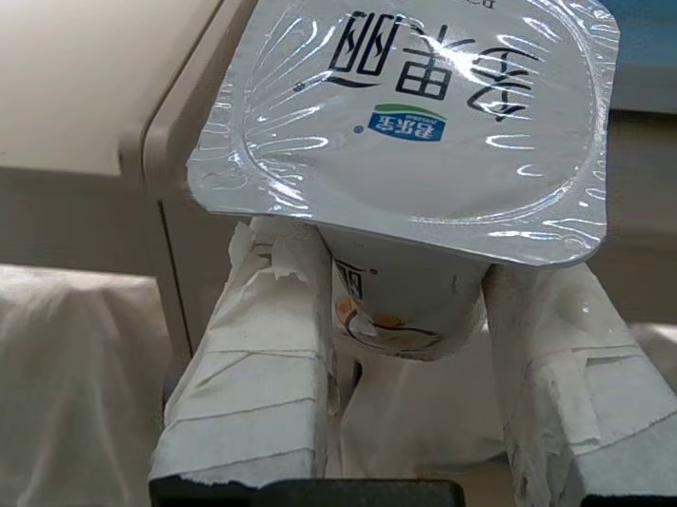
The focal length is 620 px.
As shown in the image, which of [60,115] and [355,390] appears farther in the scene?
[355,390]

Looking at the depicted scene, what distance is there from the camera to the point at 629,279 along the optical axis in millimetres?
413

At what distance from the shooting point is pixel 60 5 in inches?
22.32

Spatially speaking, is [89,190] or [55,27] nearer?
[89,190]

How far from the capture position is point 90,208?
0.414m

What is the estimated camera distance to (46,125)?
1.397ft

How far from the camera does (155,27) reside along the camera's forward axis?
54.0cm

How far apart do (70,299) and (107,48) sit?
30.0cm

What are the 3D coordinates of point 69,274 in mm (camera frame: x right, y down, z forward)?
(-296, 22, 693)

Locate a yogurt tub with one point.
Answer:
(406, 315)

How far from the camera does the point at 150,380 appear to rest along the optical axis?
2.416 feet

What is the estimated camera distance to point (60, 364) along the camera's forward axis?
70.9 cm

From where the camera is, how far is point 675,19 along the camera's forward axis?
1.530 feet

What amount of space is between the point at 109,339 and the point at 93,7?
13.66 inches

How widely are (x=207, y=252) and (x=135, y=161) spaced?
0.086 metres

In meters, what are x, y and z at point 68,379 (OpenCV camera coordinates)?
(-0.304, 0.141, 0.714)

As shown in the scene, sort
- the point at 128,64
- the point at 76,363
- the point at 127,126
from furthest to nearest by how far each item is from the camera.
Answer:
the point at 76,363, the point at 128,64, the point at 127,126

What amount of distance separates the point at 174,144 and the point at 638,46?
0.332 meters
